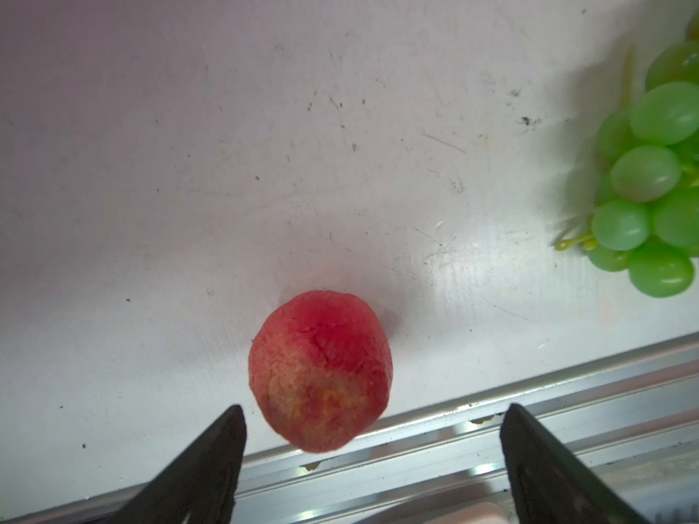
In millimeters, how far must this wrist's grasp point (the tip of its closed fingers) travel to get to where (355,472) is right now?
94

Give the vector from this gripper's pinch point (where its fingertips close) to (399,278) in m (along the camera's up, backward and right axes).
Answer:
(0.042, -0.043, 0.018)

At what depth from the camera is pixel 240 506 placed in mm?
174

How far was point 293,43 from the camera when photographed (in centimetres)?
11.5

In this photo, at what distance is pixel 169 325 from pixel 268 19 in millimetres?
132

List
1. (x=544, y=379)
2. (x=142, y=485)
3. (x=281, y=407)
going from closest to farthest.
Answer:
(x=281, y=407) → (x=544, y=379) → (x=142, y=485)

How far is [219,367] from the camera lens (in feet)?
0.50

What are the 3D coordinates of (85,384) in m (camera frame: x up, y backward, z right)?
(-0.057, -0.156, -0.130)

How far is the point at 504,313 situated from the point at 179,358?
0.531 feet

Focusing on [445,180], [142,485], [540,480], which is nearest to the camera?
[540,480]

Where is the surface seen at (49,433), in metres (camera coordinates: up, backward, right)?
(-0.083, -0.164, -0.153)

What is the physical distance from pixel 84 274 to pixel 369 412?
0.14m

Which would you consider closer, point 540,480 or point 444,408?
point 540,480

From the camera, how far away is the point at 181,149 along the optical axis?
0.13 metres

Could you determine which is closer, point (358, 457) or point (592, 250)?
point (592, 250)

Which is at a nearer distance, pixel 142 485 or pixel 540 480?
pixel 540 480

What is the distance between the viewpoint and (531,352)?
14.6 centimetres

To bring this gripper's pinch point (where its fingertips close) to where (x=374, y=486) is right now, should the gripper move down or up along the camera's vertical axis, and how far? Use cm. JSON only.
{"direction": "down", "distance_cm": 7.0}

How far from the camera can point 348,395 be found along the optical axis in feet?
0.33

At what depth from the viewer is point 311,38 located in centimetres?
11.5

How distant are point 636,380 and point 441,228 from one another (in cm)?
13.5

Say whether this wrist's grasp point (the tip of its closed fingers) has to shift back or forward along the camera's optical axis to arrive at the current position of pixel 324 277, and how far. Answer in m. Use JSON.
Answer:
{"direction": "forward", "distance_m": 0.044}

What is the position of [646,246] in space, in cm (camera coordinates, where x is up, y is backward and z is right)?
(0.5, -10.2, 11.1)

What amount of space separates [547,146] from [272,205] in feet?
0.40

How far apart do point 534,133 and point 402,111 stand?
58 mm

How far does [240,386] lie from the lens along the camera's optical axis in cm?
15.5

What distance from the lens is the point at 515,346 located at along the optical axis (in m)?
0.14
